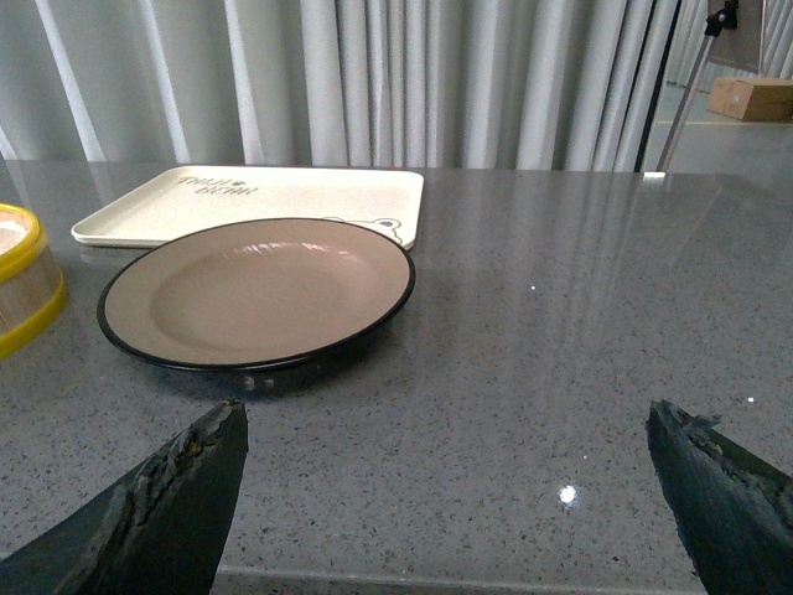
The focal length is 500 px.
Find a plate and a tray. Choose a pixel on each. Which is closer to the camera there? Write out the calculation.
Plate: pixel (265, 294), depth ≈ 39.5 cm
Tray: pixel (188, 198), depth ≈ 65.3 cm
Compare the depths: 39.5 < 65.3
Closer: plate
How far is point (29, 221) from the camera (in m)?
0.414
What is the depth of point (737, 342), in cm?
37.6
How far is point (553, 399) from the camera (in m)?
0.323
